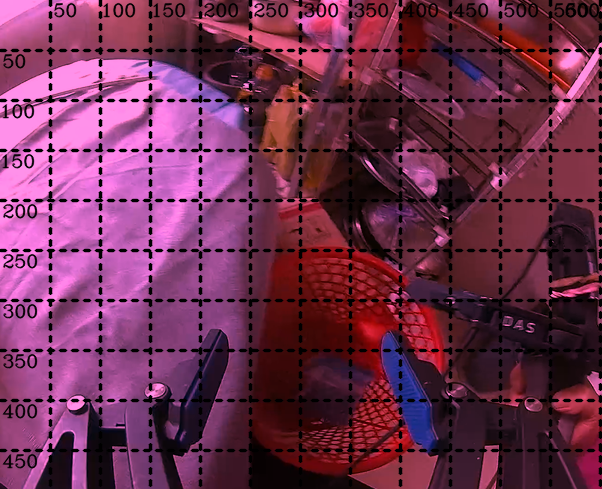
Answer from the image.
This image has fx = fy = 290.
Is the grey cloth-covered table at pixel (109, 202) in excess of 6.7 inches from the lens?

yes

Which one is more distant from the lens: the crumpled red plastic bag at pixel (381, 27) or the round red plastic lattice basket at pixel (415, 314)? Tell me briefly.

The crumpled red plastic bag, I'd say.

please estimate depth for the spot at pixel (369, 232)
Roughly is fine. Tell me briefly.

Close to 31 inches.

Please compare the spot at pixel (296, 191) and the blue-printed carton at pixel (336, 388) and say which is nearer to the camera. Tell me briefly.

Should be the blue-printed carton at pixel (336, 388).

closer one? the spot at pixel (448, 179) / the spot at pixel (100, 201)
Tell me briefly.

Closer: the spot at pixel (100, 201)

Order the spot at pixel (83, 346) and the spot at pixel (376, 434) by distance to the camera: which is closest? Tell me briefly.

Closer: the spot at pixel (83, 346)

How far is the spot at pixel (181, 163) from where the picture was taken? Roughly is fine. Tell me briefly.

Close to 11 inches.

